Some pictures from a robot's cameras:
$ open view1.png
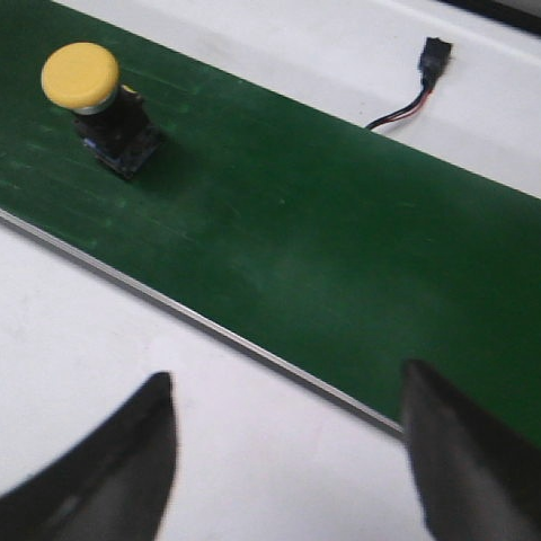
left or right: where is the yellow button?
left
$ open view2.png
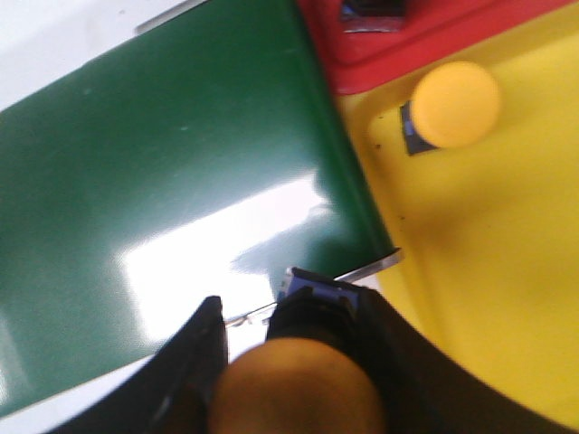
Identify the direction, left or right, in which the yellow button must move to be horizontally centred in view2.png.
left
